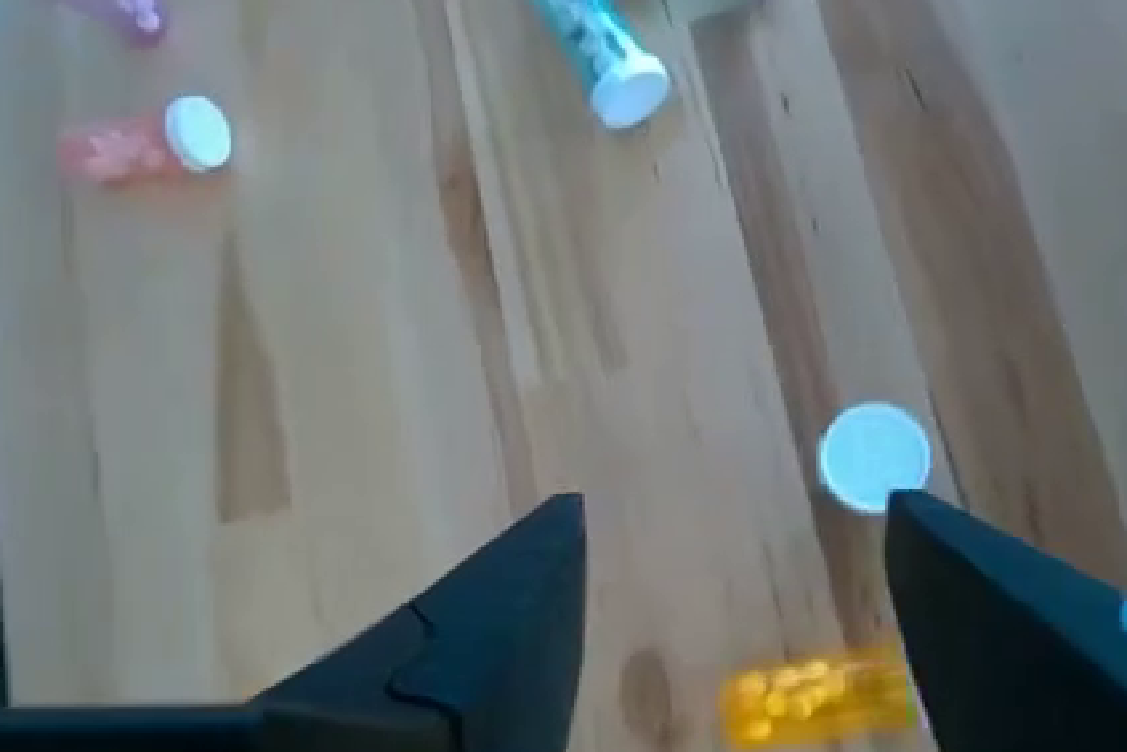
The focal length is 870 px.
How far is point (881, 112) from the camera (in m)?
0.283
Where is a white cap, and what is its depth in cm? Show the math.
Pixel: (873, 453)
Edge pixels: (825, 486), (919, 425)
Size in the image = √((919 - 825)² + (486 - 425)²) = 112 px
Actual size ≈ 2.7 cm
Depth = focal length · actual size / size in the image = 870 · 2.7 / 112 = 21.0 cm
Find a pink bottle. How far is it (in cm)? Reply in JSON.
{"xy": [168, 142], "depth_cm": 33.1}
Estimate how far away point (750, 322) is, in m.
0.283
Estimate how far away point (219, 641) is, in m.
0.309
